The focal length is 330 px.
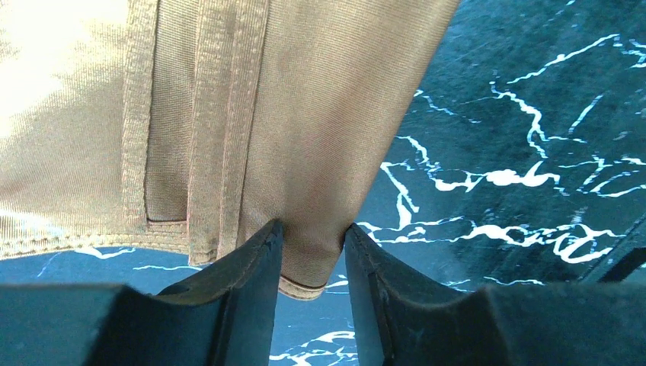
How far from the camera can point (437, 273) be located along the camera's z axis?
18.3cm

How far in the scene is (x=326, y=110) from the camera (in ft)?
0.371

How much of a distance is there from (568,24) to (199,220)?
153 mm

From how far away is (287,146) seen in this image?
122 mm

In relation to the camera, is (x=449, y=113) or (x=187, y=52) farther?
(x=449, y=113)

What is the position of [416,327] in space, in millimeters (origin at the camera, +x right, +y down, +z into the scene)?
(15, 21, 48)

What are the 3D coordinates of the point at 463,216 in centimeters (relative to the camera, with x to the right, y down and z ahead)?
(7.1, 1.4, 15.8)

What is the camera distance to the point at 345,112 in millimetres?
113

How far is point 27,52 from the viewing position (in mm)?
97

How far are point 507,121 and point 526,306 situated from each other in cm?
11.8

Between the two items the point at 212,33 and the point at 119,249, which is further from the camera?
the point at 119,249

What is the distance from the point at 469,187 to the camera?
14.7 cm

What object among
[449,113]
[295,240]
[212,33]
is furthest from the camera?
[295,240]

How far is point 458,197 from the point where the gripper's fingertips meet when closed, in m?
0.069

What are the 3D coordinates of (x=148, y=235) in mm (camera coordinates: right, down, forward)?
(-72, 21, 140)

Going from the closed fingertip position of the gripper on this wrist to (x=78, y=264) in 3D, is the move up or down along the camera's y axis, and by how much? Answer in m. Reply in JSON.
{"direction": "down", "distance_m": 0.020}

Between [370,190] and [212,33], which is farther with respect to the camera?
[370,190]

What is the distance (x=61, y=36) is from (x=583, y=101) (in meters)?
0.182

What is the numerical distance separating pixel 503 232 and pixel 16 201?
0.215 metres

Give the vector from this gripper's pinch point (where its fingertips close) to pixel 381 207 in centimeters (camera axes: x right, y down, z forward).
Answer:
(3.2, -0.8, 0.1)

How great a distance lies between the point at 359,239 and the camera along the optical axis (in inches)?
4.57

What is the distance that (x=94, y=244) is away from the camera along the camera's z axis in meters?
0.140

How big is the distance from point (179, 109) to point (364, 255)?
0.079 m

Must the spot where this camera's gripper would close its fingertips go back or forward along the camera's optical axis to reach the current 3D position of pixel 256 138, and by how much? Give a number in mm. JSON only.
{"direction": "back", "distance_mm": 29}

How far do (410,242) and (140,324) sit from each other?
146 mm

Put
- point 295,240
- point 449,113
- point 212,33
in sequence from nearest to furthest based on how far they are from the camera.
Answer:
1. point 212,33
2. point 449,113
3. point 295,240

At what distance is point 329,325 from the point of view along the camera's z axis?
0.673ft
